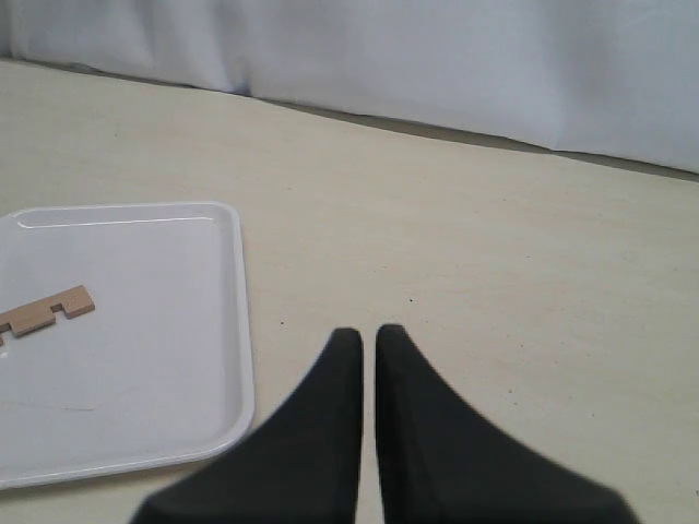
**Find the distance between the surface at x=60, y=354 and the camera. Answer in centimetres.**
34 centimetres

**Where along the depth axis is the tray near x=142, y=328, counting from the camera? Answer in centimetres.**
36 centimetres

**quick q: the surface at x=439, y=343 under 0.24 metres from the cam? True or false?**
false

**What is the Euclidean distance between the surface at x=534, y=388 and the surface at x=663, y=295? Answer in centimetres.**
18 centimetres

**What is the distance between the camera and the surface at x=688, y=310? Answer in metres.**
0.44 metres

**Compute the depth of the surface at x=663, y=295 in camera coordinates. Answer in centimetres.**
45 centimetres

